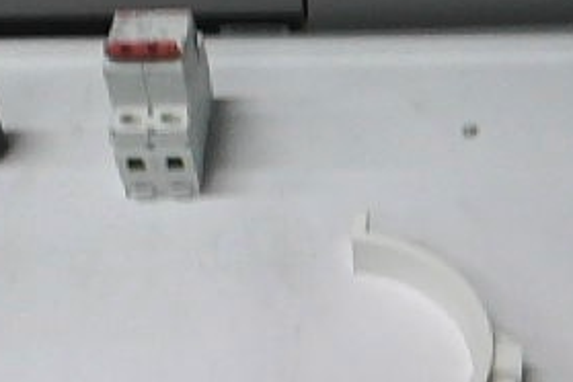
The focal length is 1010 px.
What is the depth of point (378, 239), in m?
0.435
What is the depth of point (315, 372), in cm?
40.4
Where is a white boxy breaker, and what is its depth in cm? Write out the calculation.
Location: (157, 74)
Opposite edges: (158, 11), (158, 196)
Size in pixels = 196 − 11 = 185 px
True size ≈ 8.3 cm
Depth = focal length × true size / size in pixels = 1010 × 8.3 / 185 = 45.3 cm
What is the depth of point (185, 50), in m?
0.446
